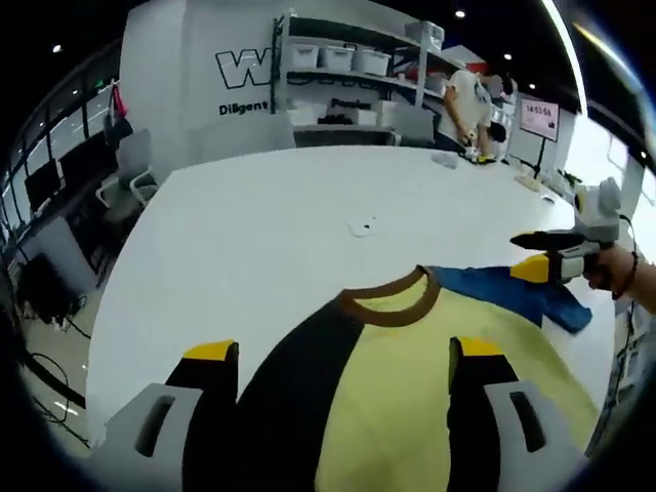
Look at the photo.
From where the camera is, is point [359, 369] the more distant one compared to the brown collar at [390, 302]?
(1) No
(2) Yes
(1)
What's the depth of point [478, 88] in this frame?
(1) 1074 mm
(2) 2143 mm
(1)
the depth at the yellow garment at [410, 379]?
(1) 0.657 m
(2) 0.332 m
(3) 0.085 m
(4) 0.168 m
(4)
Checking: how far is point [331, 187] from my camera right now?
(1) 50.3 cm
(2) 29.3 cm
(1)
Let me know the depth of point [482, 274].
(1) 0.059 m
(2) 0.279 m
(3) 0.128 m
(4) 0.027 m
(2)
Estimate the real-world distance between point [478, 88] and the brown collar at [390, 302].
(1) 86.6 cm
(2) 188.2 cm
(2)
